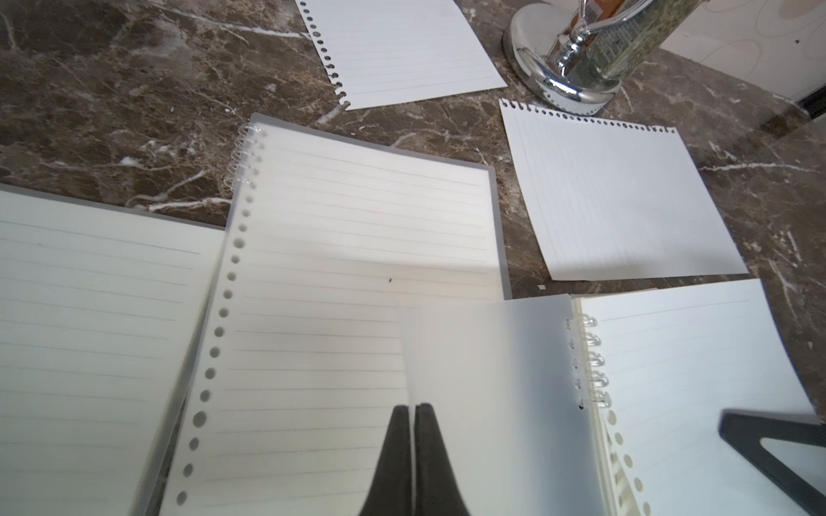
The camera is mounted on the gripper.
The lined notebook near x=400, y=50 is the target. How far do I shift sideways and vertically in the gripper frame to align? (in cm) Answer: 0.9 cm to the left and 12.8 cm up.
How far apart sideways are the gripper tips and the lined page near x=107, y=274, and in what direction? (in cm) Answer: 15.6 cm to the left.
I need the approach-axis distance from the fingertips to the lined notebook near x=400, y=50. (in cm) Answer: 26.9 cm.
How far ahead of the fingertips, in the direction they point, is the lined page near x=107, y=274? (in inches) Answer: 2.6 in.
